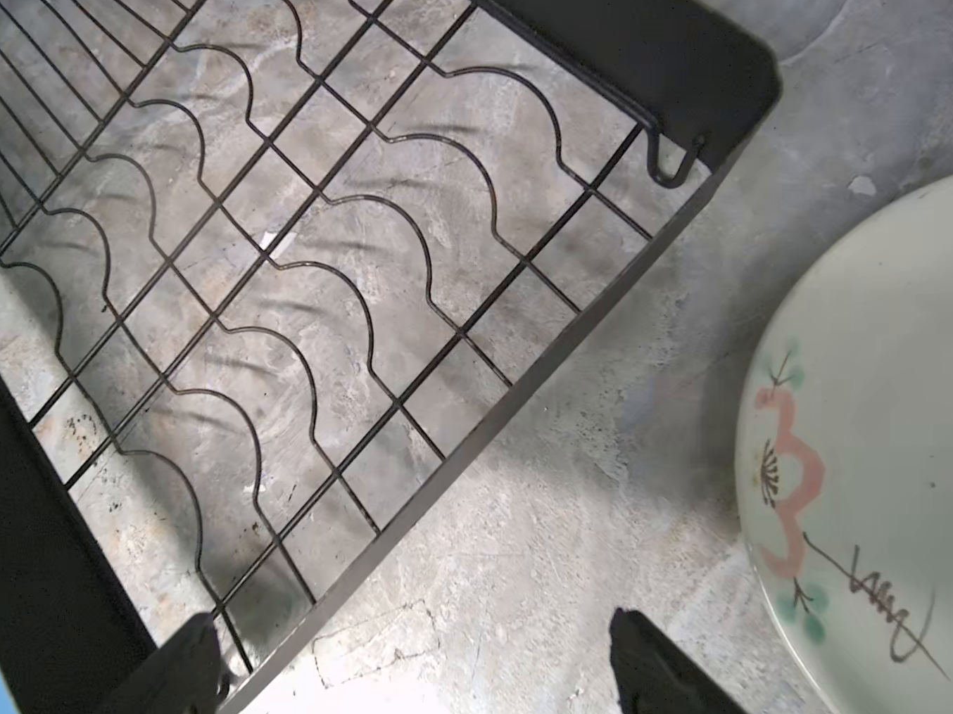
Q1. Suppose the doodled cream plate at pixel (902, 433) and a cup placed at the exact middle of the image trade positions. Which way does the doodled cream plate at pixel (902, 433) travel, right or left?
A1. left

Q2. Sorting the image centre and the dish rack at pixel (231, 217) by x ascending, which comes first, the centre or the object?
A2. the object

